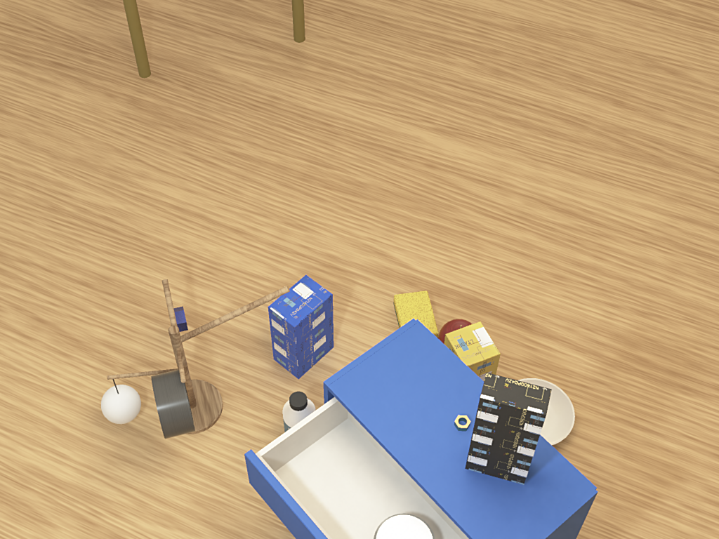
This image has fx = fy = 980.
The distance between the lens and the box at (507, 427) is 4 feet.
